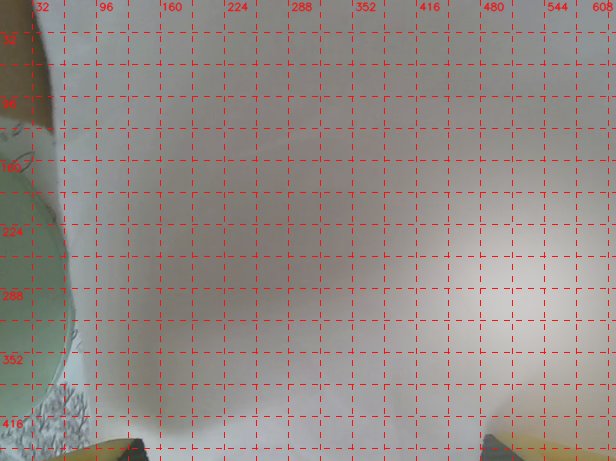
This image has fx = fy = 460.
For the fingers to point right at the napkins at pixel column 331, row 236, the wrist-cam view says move up.
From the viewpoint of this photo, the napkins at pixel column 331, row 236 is 8.9 cm away.
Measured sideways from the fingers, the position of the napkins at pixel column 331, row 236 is 0.3 cm right.
